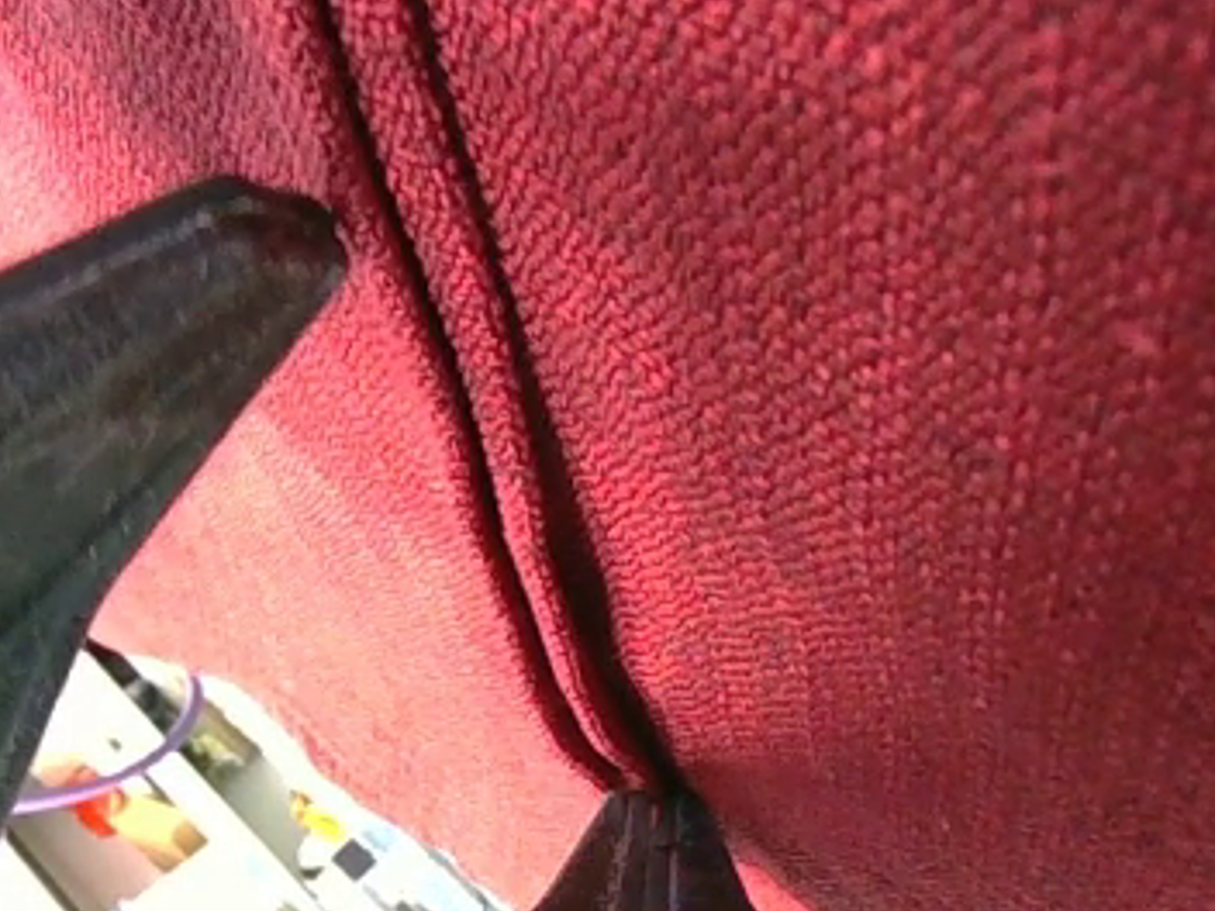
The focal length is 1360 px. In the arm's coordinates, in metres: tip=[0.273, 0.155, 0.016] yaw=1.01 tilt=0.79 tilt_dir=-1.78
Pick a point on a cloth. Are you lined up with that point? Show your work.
Cloth: pixel (1085, 364)
Where the gripper would land if lowered straight down: (659, 827)
Gap right in the picture ≈ 0.026 m
Gap up in the picture ≈ 0.100 m
Picture right, in the arm's axes = (cos(yaw), sin(yaw)) = (cos(1.01), sin(1.01)) = (0.532, 0.847)
Picture up, in the arm's axes = (-sin(yaw), cos(yaw)) = (-0.847, 0.532)
Move = gap right * picture right + gap up * picture up = 0.026 * (0.532, 0.847) + 0.100 * (-0.847, 0.532) = (-0.071, 0.075) m
New position = tip + move = (0.273, 0.155) + (-0.071, 0.075) = (0.202, 0.230) m
Length of the move = sqrt((-0.071)^2 + 0.075^2) = 0.103 m
Lined up (within 0.02 m)? 0.103 >= 0.02, so no
